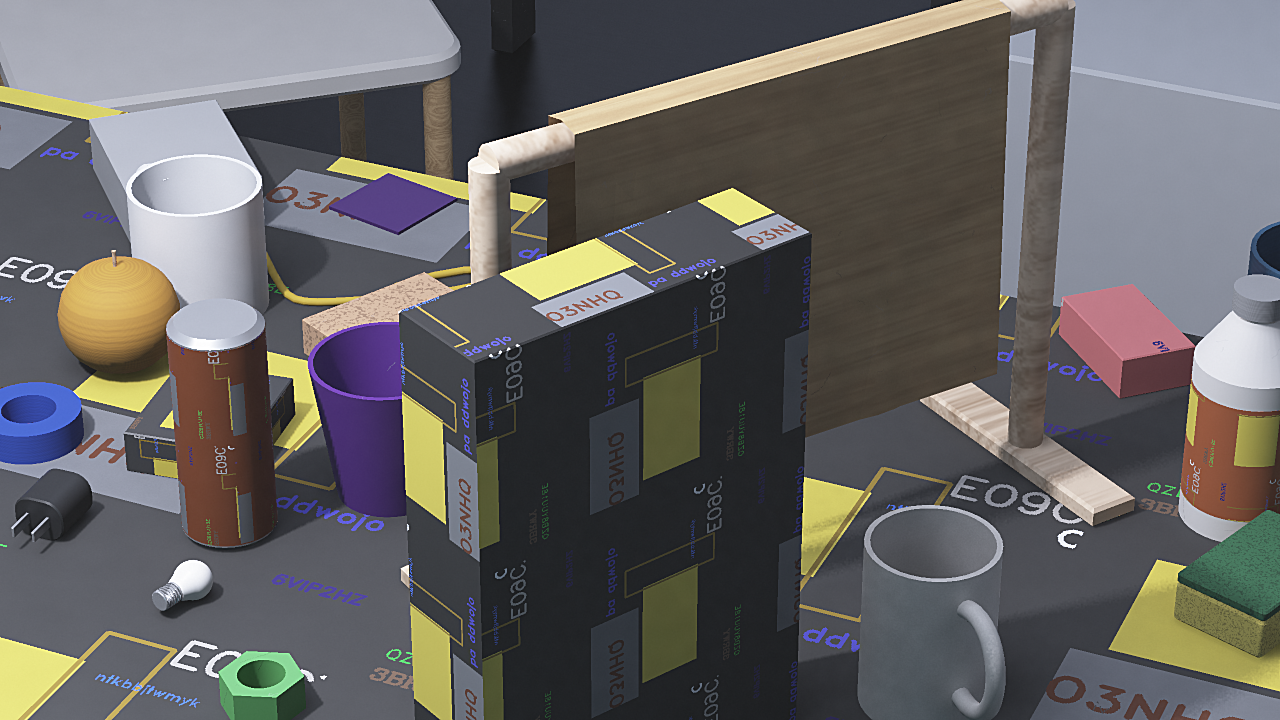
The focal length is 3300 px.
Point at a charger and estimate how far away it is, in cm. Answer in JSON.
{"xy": [52, 505], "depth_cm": 181.8}
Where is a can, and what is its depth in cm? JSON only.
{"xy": [222, 423], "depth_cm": 177.8}
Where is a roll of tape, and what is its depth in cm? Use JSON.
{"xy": [38, 423], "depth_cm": 190.2}
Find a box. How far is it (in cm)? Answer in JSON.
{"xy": [1126, 340], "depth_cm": 197.0}
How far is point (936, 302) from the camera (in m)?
1.787
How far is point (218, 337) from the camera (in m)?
1.758
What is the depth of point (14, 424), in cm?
190.1
